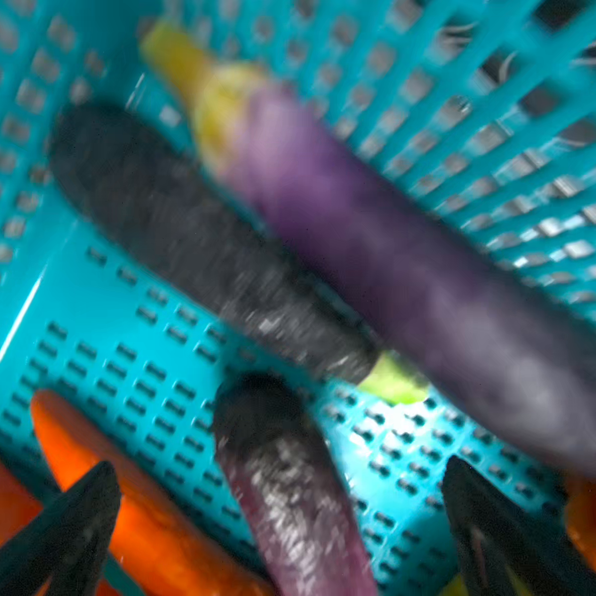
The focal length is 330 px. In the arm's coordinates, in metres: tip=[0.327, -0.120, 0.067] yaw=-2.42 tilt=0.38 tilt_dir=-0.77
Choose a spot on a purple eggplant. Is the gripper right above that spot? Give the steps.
Purple eggplant: at (273, 456)
Going straight down, the gripper lands at: (280, 445)
Error right in the picture ≈ -0.002 m
Error up in the picture ≈ -0.002 m
Picture right, in the arm's axes = (cos(yaw), sin(yaw)) = (cos(-2.42), sin(-2.42)) = (-0.751, -0.661)
Picture up, in the arm's axes = (-sin(yaw), cos(yaw)) = (0.661, -0.751)
Move = error right * picture right + error up * picture up = -0.002 * (-0.751, -0.661) + (-0.002) * (0.661, -0.751) = (0.000, 0.003) m
Goal = tip + move = (0.327, -0.120) + (0.000, 0.003) = (0.327, -0.117) m
Distance to move = sqrt(0.000^2 + 0.003^2) = 0.003 m
Lined up (within 0.02 m)? 0.003 < 0.02, so yes
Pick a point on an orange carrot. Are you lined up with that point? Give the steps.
Orange carrot: at (164, 551)
Going straight down, the gripper lands at: (280, 445)
Error right in the picture ≈ -0.045 m
Error up in the picture ≈ -0.047 m
Picture right, in the arm's axes = (cos(yaw), sin(yaw)) = (cos(-2.42), sin(-2.42)) = (-0.751, -0.661)
Picture up, in the arm's axes = (-sin(yaw), cos(yaw)) = (0.661, -0.751)
Move = error right * picture right + error up * picture up = -0.045 * (-0.751, -0.661) + (-0.047) * (0.661, -0.751) = (0.003, 0.065) m
Goal = tip + move = (0.327, -0.120) + (0.003, 0.065) = (0.330, -0.055) m
Distance to move = sqrt(0.003^2 + 0.065^2) = 0.065 m
Lined up (within 0.02 m)? 0.065 >= 0.02, so no
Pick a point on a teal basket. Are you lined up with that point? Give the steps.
Teal basket: at (571, 125)
Going straight down, the gripper lands at: (280, 445)
Error right in the picture ≈ 0.061 m
Error up in the picture ≈ 0.085 m
Picture right, in the arm's axes = (cos(yaw), sin(yaw)) = (cos(-2.42), sin(-2.42)) = (-0.751, -0.661)
Picture up, in the arm's axes = (-sin(yaw), cos(yaw)) = (0.661, -0.751)
Move = error right * picture right + error up * picture up = 0.061 * (-0.751, -0.661) + 0.085 * (0.661, -0.751) = (0.010, -0.104) m
Goal = tip + move = (0.327, -0.120) + (0.010, -0.104) = (0.337, -0.224) m
Distance to move = sqrt(0.010^2 + (-0.104)^2) = 0.104 m
Lined up (within 0.02 m)? 0.104 >= 0.02, so no
